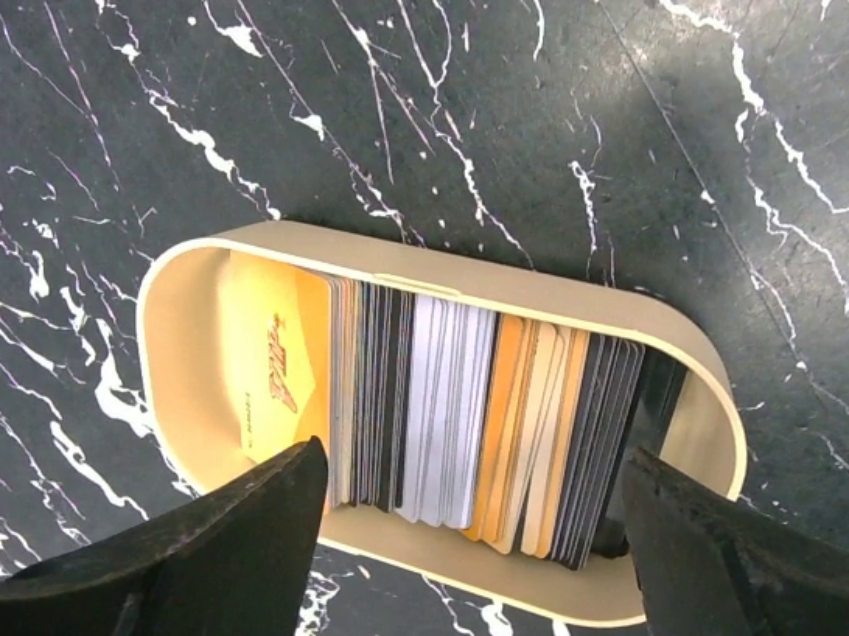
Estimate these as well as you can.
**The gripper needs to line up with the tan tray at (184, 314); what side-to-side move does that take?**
4.0 in left.

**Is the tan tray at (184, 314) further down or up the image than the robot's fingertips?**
Up.

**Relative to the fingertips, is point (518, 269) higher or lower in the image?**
Higher.

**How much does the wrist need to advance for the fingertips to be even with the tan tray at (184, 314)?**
2.7 in.

